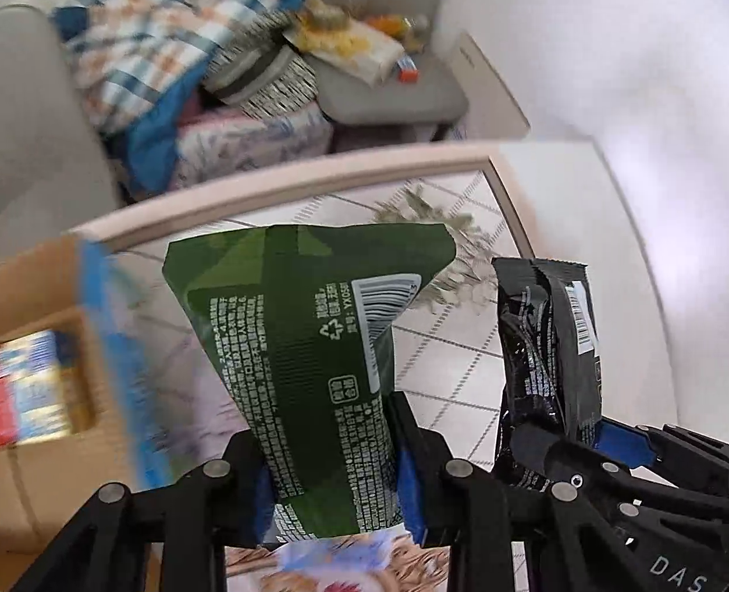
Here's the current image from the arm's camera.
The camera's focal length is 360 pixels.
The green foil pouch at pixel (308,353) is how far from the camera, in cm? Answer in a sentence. It's roughly 8.6 cm from the lens.
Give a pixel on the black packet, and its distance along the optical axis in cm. (547,370), 14.8 cm
